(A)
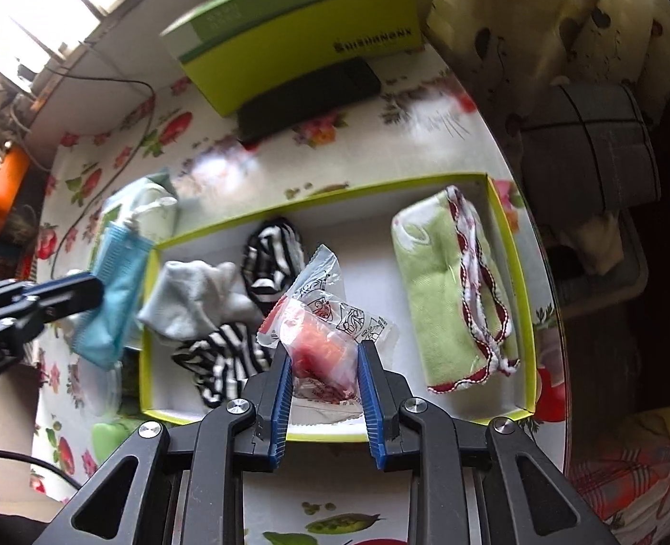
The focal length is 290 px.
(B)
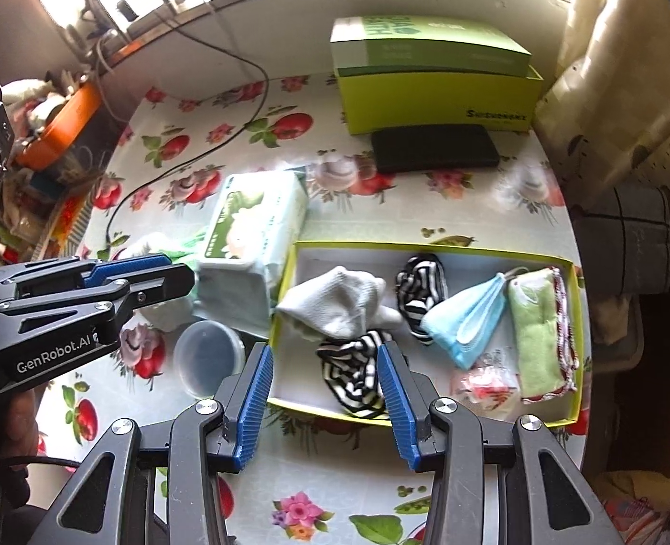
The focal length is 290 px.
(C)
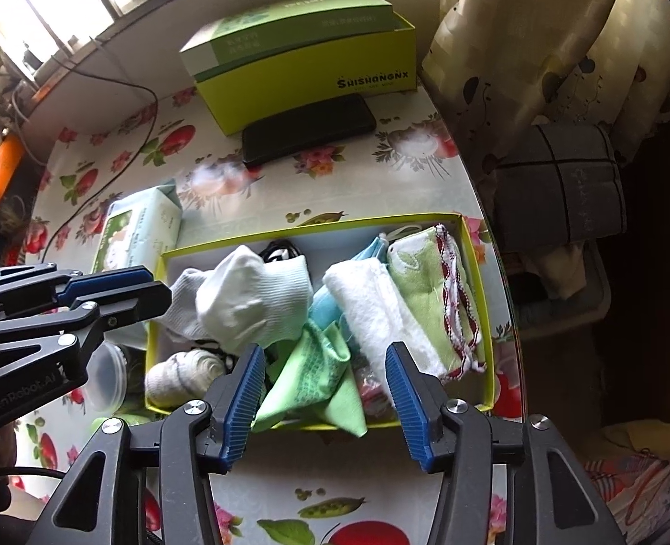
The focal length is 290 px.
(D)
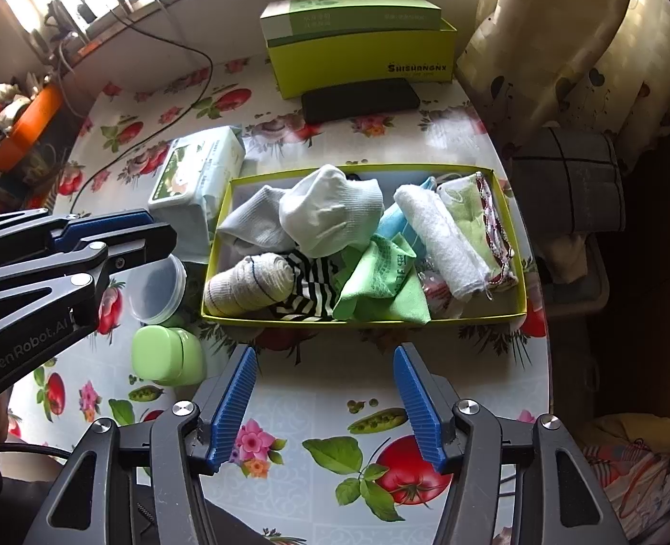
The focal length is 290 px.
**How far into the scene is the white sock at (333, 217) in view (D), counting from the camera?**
Maybe 22.9 cm.

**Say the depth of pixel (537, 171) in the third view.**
The depth is 41.6 cm.

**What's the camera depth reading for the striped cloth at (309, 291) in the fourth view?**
Around 24.1 cm.

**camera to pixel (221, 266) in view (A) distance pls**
About 20.5 cm from the camera.

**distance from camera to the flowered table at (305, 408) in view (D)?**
Estimated at 23.4 cm.

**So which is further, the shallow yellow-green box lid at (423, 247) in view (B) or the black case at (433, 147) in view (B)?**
The black case is the more distant one.

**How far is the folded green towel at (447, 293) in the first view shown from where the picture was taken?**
It's about 15.5 cm away.

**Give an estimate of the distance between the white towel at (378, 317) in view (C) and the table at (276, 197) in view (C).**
I'd say 18.5 cm.

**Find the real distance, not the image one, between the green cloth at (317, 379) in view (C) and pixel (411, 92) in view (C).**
About 36.8 cm.

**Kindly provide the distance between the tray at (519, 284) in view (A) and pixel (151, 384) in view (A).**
My estimate is 28.1 cm.

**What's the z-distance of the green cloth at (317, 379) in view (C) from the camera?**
Roughly 19.3 cm from the viewpoint.

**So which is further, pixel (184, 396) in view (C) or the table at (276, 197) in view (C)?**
The table at (276, 197) in view (C) is more distant.

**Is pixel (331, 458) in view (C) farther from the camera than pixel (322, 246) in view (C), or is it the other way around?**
Pixel (322, 246) in view (C) sits farther back.

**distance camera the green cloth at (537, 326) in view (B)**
Estimated at 20.7 cm.

